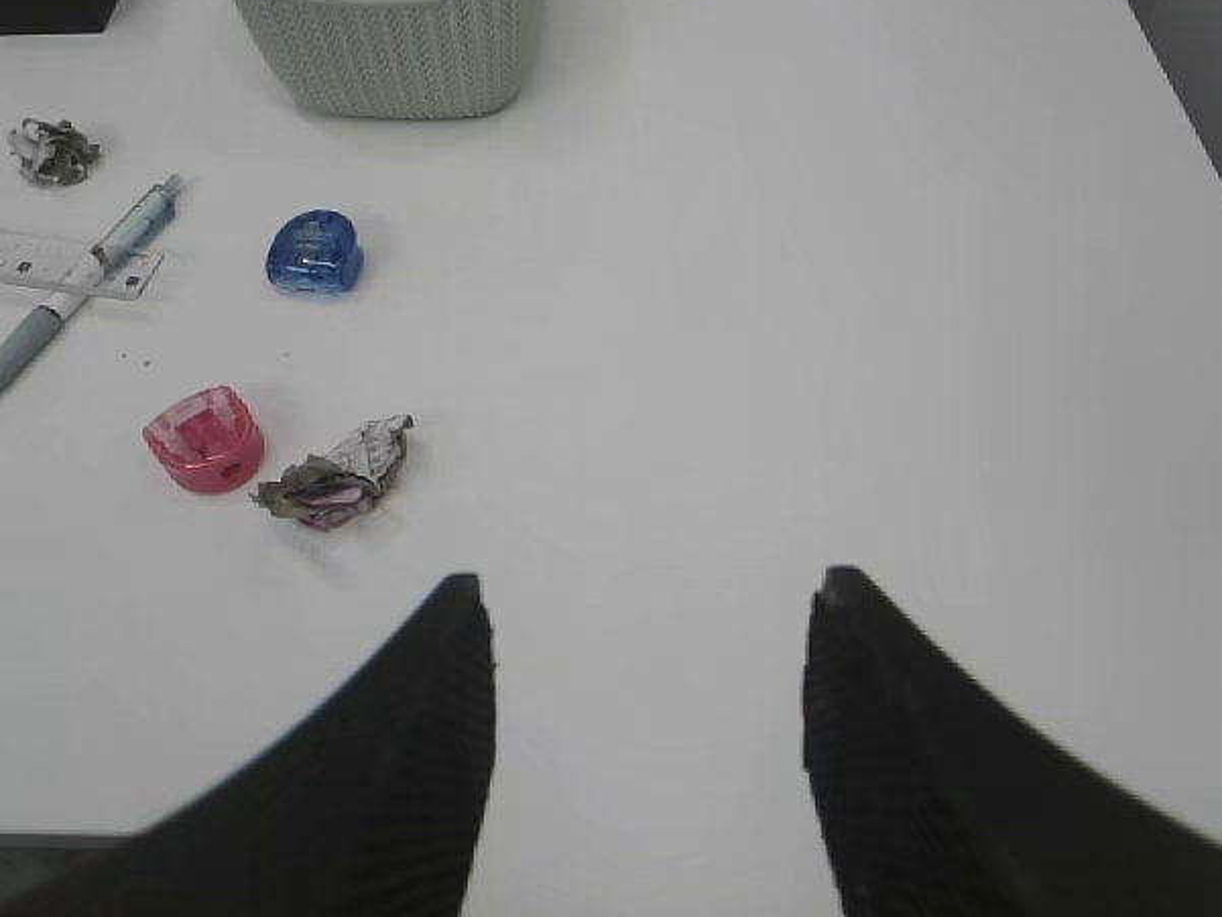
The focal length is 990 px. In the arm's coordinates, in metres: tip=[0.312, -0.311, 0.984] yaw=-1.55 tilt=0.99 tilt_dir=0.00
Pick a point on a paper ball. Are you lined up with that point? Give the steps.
Paper ball: at (336, 480)
Going straight down, the gripper lands at: (612, 863)
Error right in the image: about -0.101 m
Error up in the image: about 0.128 m
Image right, in the arm's axes = (cos(yaw), sin(yaw)) = (cos(-1.55), sin(-1.55)) = (0.021, -1.000)
Image up, in the arm's axes = (-sin(yaw), cos(yaw)) = (1.000, 0.021)
Move = error right * image right + error up * image up = -0.101 * (0.021, -1.000) + 0.128 * (1.000, 0.021) = (0.126, 0.104) m
New position = tip + move = (0.312, -0.311) + (0.126, 0.104) = (0.438, -0.207) m
Length of the move = sqrt(0.126^2 + 0.104^2) = 0.163 m
Lined up (within 0.02 m)? 0.163 >= 0.02, so no
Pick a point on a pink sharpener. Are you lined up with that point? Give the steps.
Pink sharpener: at (206, 442)
Going straight down, the gripper lands at: (612, 863)
Error right in the image: about -0.155 m
Error up in the image: about 0.149 m
Image right, in the arm's axes = (cos(yaw), sin(yaw)) = (cos(-1.55), sin(-1.55)) = (0.021, -1.000)
Image up, in the arm's axes = (-sin(yaw), cos(yaw)) = (1.000, 0.021)
Move = error right * image right + error up * image up = -0.155 * (0.021, -1.000) + 0.149 * (1.000, 0.021) = (0.146, 0.158) m
New position = tip + move = (0.312, -0.311) + (0.146, 0.158) = (0.458, -0.153) m
Length of the move = sqrt(0.146^2 + 0.158^2) = 0.215 m
Lined up (within 0.02 m)? 0.215 >= 0.02, so no
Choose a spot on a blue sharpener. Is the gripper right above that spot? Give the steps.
Blue sharpener: at (314, 251)
Going straight down, the gripper lands at: (612, 863)
Error right in the image: about -0.132 m
Error up in the image: about 0.251 m
Image right, in the arm's axes = (cos(yaw), sin(yaw)) = (cos(-1.55), sin(-1.55)) = (0.021, -1.000)
Image up, in the arm's axes = (-sin(yaw), cos(yaw)) = (1.000, 0.021)
Move = error right * image right + error up * image up = -0.132 * (0.021, -1.000) + 0.251 * (1.000, 0.021) = (0.248, 0.137) m
New position = tip + move = (0.312, -0.311) + (0.248, 0.137) = (0.560, -0.174) m
Length of the move = sqrt(0.248^2 + 0.137^2) = 0.283 m
Lined up (within 0.02 m)? 0.283 >= 0.02, so no
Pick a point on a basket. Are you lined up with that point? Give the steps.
Basket: at (387, 33)
Going straight down, the gripper lands at: (612, 863)
Error right in the image: about -0.106 m
Error up in the image: about 0.353 m
Image right, in the arm's axes = (cos(yaw), sin(yaw)) = (cos(-1.55), sin(-1.55)) = (0.021, -1.000)
Image up, in the arm's axes = (-sin(yaw), cos(yaw)) = (1.000, 0.021)
Move = error right * image right + error up * image up = -0.106 * (0.021, -1.000) + 0.353 * (1.000, 0.021) = (0.351, 0.113) m
New position = tip + move = (0.312, -0.311) + (0.351, 0.113) = (0.663, -0.198) m
Length of the move = sqrt(0.351^2 + 0.113^2) = 0.369 m
Lined up (within 0.02 m)? 0.369 >= 0.02, so no
